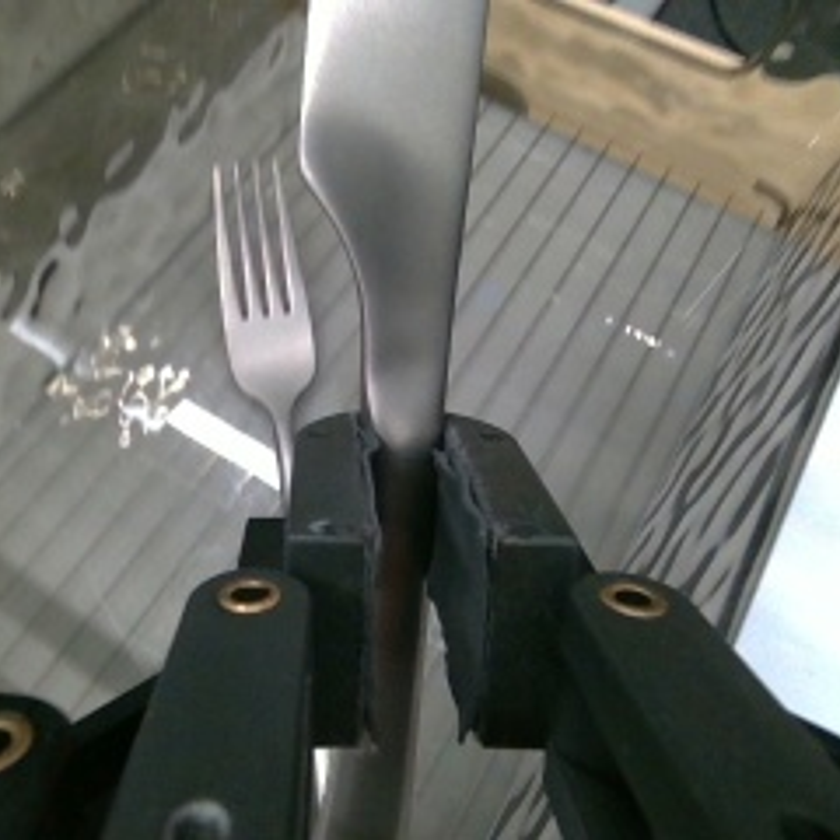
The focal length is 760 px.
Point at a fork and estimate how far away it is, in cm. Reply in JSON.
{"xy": [264, 330], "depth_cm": 20.8}
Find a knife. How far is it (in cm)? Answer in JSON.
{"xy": [393, 194], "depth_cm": 8.4}
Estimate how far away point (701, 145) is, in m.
0.230
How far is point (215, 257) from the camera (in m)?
0.220
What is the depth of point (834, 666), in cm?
17.4
